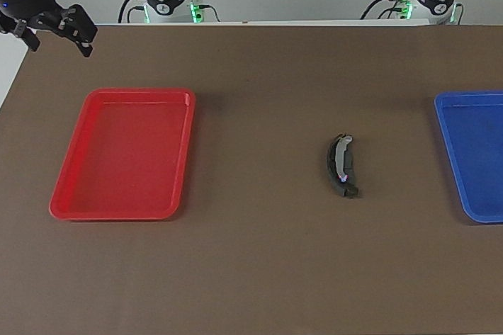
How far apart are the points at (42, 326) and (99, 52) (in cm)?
67.1
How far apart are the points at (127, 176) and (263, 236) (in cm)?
33.2
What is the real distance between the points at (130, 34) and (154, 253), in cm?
63.1
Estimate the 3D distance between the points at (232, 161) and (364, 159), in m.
0.303
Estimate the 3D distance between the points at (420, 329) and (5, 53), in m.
1.205
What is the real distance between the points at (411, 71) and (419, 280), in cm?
53.8
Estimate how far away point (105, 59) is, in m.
1.157
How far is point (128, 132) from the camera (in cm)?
102.5
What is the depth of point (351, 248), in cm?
87.9
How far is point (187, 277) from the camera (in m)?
0.842
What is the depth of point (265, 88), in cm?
111.3
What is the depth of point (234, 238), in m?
0.886
